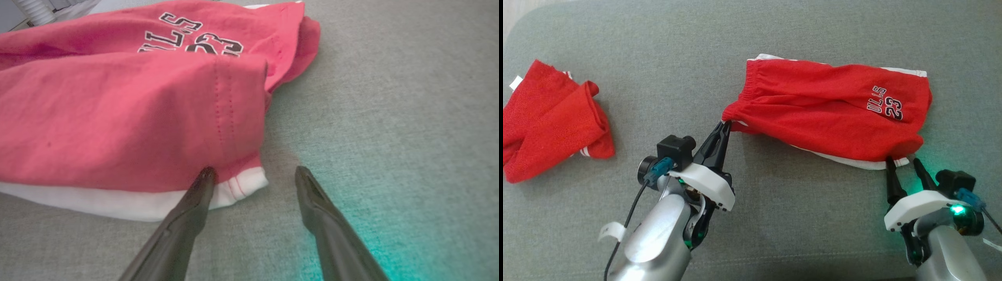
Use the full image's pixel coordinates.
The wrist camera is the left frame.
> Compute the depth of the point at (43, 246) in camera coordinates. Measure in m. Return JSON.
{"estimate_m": 0.097}
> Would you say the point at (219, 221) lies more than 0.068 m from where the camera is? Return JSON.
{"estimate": true}
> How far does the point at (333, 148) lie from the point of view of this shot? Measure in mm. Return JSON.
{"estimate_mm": 102}
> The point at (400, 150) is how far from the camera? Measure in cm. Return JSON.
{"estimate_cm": 9.5}
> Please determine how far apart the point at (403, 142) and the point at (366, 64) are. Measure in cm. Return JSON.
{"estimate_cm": 6.6}
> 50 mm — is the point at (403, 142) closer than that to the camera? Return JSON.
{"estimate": false}
